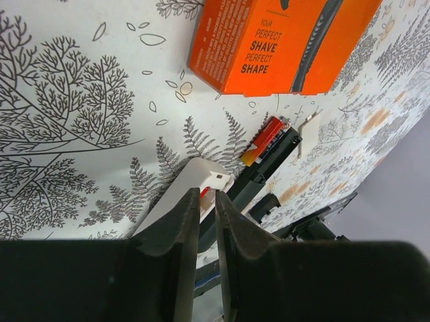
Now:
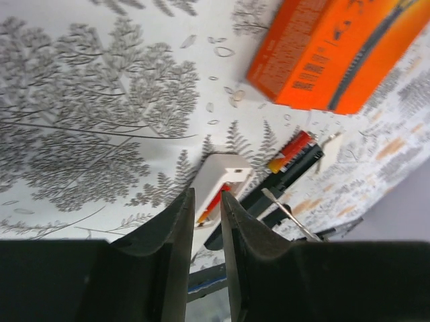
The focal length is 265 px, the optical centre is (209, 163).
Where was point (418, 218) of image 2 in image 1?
[411, 186]
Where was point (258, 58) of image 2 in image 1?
[197, 41]
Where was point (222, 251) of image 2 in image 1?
[213, 251]
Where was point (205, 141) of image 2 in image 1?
[158, 144]
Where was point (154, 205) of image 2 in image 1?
[115, 220]
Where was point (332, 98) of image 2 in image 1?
[295, 79]
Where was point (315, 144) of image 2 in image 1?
[289, 129]
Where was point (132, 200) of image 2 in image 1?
[86, 220]
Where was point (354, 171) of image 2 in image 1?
[340, 149]
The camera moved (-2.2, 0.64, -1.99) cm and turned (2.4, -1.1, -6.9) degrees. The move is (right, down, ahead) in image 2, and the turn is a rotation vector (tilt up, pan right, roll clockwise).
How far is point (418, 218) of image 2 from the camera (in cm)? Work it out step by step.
Same point in image 1: (411, 186)
Lens distortion: small
Corrected for the turn = (411, 186) rotated by (-2.4, 1.1, 6.9) degrees = (415, 223)
Disparity in y = 223 - 218 = 5 px, too small to triangulate
Estimated depth ≈ 70.2 cm
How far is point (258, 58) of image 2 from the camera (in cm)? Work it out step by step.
Same point in image 1: (197, 41)
Lens distortion: small
Corrected for the turn = (197, 41) rotated by (-2.4, 1.1, 6.9) degrees = (216, 54)
Disparity in x = 216 - 258 = -42 px
Pixels from centre = 216 - 209 = 7 px
Depth = (focal length * move right - pixels from centre * move ahead) / disparity = (265 * (-2.2) - 7 * (-1.99)) / (-42) = (-583 - (-13.93)) / (-42) = -569.07 / (-42) = 13.5 cm
